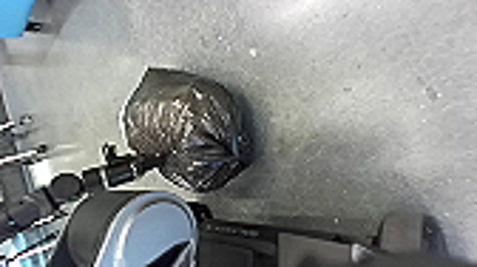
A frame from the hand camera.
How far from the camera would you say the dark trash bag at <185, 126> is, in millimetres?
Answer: 517 millimetres.
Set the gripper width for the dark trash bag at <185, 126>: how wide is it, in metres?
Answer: 0.290 metres.
